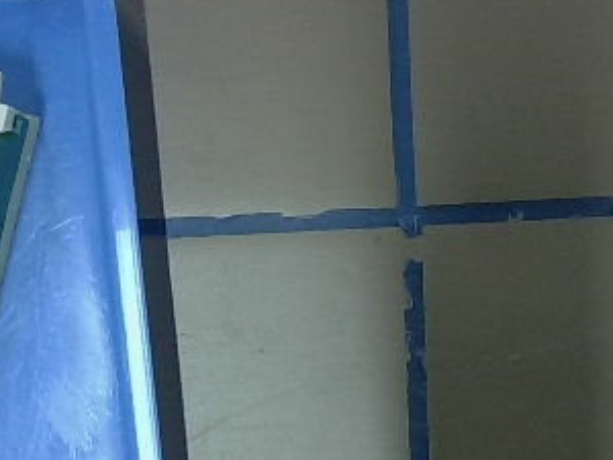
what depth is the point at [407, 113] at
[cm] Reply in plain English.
The point at [407, 113] lies at roughly 46.7 cm from the camera.
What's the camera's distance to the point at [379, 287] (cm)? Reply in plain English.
From the lens, the point at [379, 287] is about 47.7 cm away.
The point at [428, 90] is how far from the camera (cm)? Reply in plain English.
The camera is separated from the point at [428, 90] by 46.5 cm.
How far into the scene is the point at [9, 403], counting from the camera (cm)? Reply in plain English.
Measured from the camera, the point at [9, 403] is 49.1 cm away.
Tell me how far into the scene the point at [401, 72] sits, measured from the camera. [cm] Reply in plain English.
Measured from the camera, the point at [401, 72] is 46.5 cm away.
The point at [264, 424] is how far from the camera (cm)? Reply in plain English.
The picture puts the point at [264, 424] at a depth of 48.8 cm.
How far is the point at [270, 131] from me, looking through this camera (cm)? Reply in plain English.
The distance between the lens and the point at [270, 131] is 47.1 cm.
